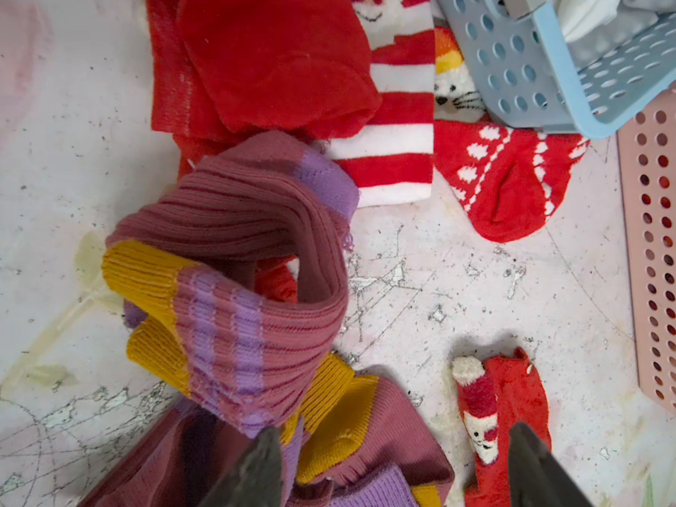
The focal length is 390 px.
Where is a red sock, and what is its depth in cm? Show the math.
Position in the image: (504, 167)
Endpoints: (491, 240), (511, 129)
Span in the image = √((511 − 491)² + (240 − 129)²) = 113 px
True span ≈ 7.2 cm
Distance = focal length × true span ÷ span in the image = 390 × 7.2 ÷ 113 = 24.8 cm
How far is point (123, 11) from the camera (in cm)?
17.8
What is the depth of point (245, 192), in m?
0.167
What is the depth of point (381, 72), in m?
0.201
